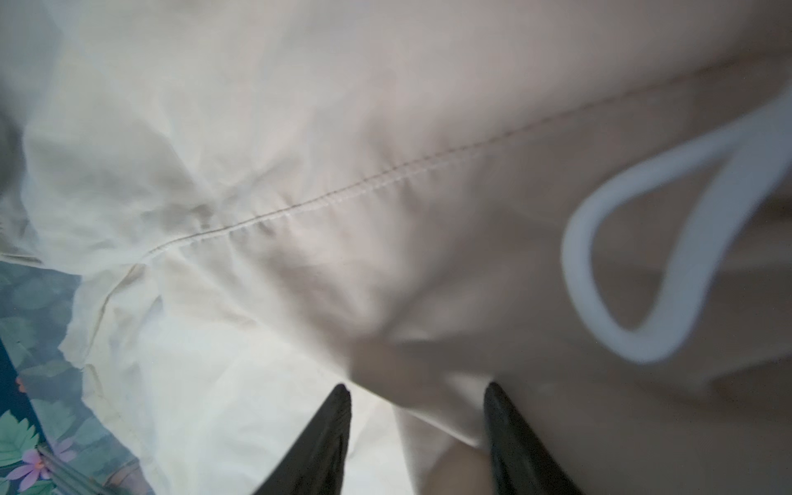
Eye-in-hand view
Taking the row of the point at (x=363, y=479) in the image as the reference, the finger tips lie above it.
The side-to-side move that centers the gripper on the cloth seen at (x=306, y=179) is 4 cm to the left.
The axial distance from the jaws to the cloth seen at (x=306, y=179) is 3 cm.
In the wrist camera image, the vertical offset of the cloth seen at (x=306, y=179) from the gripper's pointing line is 6 cm up.
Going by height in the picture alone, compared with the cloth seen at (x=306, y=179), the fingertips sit lower.
